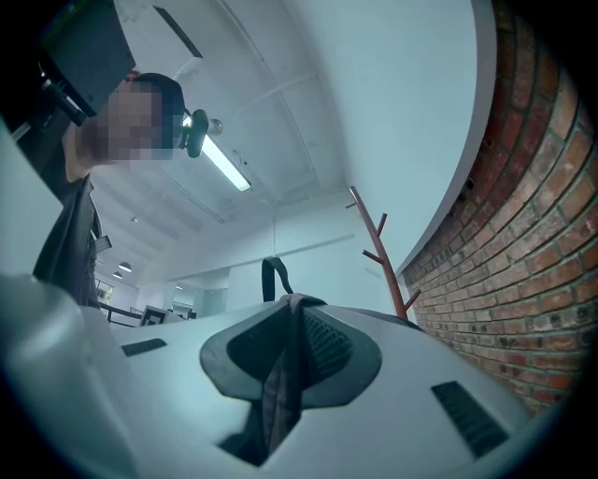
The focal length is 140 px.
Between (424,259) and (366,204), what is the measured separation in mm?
884

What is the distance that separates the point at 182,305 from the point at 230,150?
14.787 feet

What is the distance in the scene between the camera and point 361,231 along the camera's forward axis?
1866mm

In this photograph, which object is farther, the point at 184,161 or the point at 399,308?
the point at 184,161

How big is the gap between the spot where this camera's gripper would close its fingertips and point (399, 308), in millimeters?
459

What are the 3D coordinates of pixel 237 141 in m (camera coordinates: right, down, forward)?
(-0.820, -1.287, 1.681)

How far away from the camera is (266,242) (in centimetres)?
238.4

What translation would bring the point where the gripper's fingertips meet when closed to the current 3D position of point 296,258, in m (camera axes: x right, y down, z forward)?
(0.002, 0.300, 1.938)

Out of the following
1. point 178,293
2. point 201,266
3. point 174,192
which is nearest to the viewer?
point 174,192

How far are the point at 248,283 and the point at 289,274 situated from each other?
2.388 feet

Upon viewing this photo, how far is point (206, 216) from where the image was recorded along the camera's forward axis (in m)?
3.033

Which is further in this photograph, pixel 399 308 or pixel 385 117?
pixel 385 117

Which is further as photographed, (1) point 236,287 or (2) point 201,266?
(2) point 201,266

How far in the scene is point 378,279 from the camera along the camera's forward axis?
58.43 inches

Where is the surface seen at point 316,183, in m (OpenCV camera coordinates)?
(0.329, -0.864, 2.330)

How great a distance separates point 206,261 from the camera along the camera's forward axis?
9.021 feet

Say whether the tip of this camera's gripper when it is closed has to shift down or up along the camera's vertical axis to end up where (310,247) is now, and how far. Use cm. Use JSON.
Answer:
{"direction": "down", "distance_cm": 13.6}

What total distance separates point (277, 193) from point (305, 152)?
3.035ft

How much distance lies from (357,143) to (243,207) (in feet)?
8.062

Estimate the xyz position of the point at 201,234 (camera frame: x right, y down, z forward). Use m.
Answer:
(-2.503, -0.003, 3.309)

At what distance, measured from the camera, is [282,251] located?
2.183m

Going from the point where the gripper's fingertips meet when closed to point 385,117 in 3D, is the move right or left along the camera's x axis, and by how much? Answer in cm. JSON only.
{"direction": "right", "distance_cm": 43.5}

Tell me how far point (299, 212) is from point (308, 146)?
108.3 centimetres

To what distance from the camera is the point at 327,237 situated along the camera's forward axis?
2.022 meters

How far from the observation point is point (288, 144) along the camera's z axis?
1.783 metres

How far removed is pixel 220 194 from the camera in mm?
2541

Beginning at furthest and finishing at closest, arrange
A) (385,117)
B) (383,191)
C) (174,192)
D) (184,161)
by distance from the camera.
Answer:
(174,192), (184,161), (383,191), (385,117)
